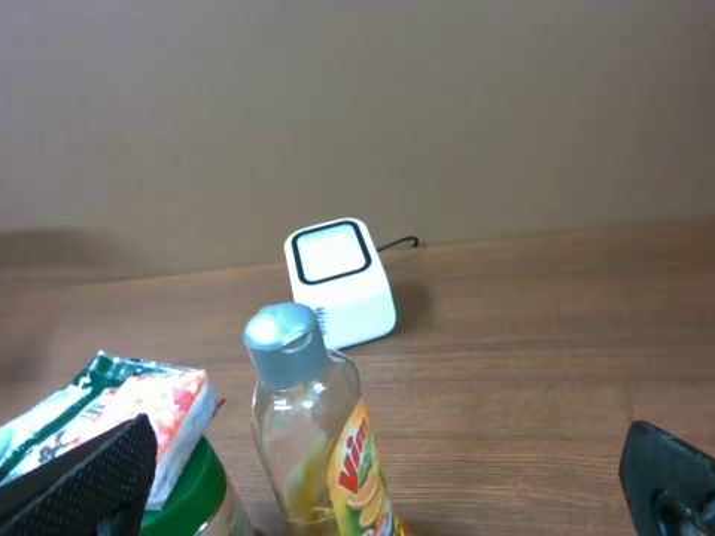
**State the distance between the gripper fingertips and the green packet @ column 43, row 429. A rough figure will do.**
24cm

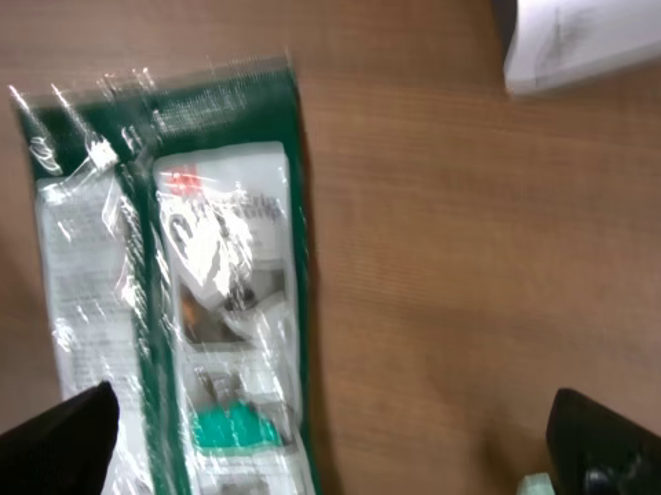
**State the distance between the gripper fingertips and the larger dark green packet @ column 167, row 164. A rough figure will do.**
15cm

